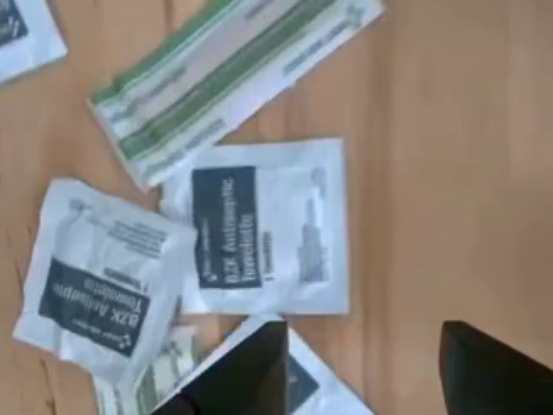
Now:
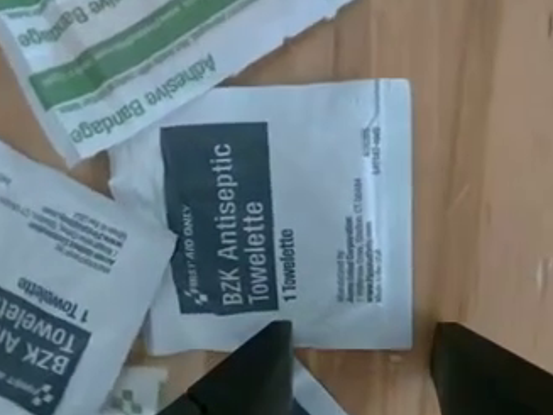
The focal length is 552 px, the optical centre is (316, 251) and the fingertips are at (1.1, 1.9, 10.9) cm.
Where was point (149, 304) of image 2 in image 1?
[183, 280]
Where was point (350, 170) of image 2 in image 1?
[305, 195]
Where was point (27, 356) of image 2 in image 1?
[113, 317]
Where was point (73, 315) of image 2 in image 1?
[139, 288]
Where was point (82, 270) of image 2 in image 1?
[142, 258]
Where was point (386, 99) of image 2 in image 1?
[328, 151]
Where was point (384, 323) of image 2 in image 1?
[331, 295]
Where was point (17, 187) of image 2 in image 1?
[98, 211]
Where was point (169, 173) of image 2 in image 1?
[196, 197]
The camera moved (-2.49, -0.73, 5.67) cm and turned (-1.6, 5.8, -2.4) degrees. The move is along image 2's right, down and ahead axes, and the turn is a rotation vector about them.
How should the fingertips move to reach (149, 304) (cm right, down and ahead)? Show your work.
Match in image 1: (183, 280)
Lens distortion: small
Without the rotation = (183, 280) rotated by (1.6, -5.8, 2.4) degrees = (122, 258)
Shift in y = 258 - 304 = -46 px
Pixels from centre = 258 - 251 = 7 px
Depth = (focal length * move down - pixels from centre * move ahead) / shift = (552 * (-0.73) - 7 * 5.67) / (-46) = (-402.96 - 39.69) / (-46) = -442.65 / (-46) = 9.6 cm
Right of the camera = (x - centre x) * depth / focal length = (149 - 316) * 9.6 / 552 = -2.9 cm
Down from the camera = (y - centre y) * depth / focal length = (304 - 251) * 9.6 / 552 = 0.9 cm
From the fingertips = (right, down, depth) - fingertips = (-2.9, 0.9, 9.6) - (1.1, 1.9, 10.9) = (-4.0, -1.0, -1.3) cm
If I closed now, would that point be between the fingertips? maybe
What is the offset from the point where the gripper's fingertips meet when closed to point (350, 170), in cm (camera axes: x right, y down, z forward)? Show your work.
Match in image 1: (305, 195)
Lens distortion: small
Without the rotation = (305, 195) rotated by (1.6, -5.8, 2.4) degrees = (251, 177)
Shift in x = 251 - 350 = -99 px
Pixels from centre = 251 - 316 = -65 px
Depth = (focal length * move right - pixels from centre * move ahead) / shift = (552 * (-2.49) - (-65) * 5.67) / (-99) = (-1374.48 - (-368.55)) / (-99) = -1005.93 / (-99) = 10.2 cm
Right of the camera = (x - centre x) * depth / focal length = (350 - 316) * 10.2 / 552 = 0.6 cm
Down from the camera = (y - centre y) * depth / focal length = (170 - 251) * 10.2 / 552 = -1.5 cm
From the fingertips = (right, down, depth) - fingertips = (0.6, -1.5, 10.2) - (1.1, 1.9, 10.9) = (-0.5, -3.4, -0.7) cm
If I closed now, would that point be between the fingertips? no
